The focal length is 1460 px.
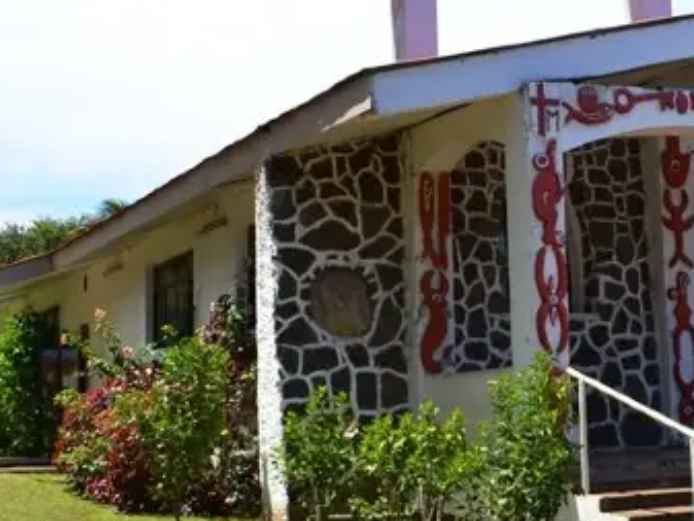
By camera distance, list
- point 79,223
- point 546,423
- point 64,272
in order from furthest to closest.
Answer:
1. point 79,223
2. point 64,272
3. point 546,423

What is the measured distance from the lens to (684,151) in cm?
1408

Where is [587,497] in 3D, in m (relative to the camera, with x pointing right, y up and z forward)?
(1.66, -1.63, 10.11)

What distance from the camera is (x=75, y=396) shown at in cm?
1552

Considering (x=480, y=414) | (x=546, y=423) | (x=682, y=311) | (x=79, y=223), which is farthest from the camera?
(x=79, y=223)

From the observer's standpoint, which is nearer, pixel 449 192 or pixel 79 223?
pixel 449 192

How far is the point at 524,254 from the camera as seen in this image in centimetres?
1100

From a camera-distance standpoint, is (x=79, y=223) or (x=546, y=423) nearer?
(x=546, y=423)

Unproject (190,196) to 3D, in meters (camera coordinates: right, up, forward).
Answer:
(-1.42, 0.60, 13.77)

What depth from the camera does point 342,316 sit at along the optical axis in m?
12.4

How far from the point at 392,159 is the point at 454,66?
2057mm

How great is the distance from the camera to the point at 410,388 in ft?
41.3

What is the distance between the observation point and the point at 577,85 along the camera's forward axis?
1132 cm

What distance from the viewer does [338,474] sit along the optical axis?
10199 millimetres

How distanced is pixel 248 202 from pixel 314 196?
1599 mm

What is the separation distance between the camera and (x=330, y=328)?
12400 millimetres

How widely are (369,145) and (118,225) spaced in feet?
12.2

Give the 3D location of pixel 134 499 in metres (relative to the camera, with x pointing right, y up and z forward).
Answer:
(-1.95, -2.22, 14.28)

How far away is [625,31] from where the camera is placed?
1164 cm

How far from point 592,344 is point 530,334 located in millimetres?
3170

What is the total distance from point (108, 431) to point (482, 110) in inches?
206

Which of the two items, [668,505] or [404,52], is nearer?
[668,505]

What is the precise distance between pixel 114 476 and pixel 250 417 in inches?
65.9
